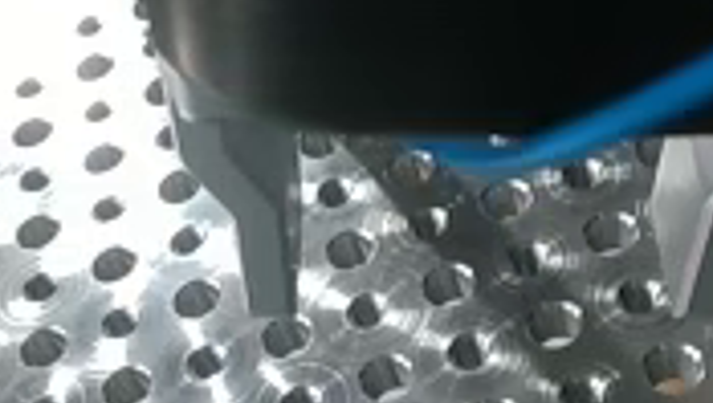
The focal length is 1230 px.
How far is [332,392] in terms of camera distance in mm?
198

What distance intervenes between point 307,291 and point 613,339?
54 mm

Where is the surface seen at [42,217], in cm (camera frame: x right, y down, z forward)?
(-6.0, 0.3, 24.1)

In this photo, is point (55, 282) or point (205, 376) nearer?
point (205, 376)

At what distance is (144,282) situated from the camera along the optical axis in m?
0.224

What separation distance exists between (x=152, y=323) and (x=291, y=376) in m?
0.030

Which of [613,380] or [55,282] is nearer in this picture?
[613,380]

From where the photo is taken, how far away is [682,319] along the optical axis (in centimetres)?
18.9

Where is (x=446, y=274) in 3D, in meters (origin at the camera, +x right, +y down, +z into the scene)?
(0.015, 0.012, 0.208)

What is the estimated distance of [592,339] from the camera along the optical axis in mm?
192

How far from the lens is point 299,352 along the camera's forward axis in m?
0.205

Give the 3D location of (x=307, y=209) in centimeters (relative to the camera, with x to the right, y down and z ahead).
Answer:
(-0.9, 0.2, 22.5)

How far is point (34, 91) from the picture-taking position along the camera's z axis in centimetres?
26.6

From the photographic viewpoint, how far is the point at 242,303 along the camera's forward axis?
215 millimetres

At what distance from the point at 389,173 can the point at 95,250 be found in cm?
5.7

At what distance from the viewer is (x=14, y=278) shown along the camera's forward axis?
0.760ft

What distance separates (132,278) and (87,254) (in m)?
0.012

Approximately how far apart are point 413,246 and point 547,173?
2.7 centimetres

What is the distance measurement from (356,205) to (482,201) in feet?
0.076

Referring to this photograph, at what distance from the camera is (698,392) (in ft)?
0.597
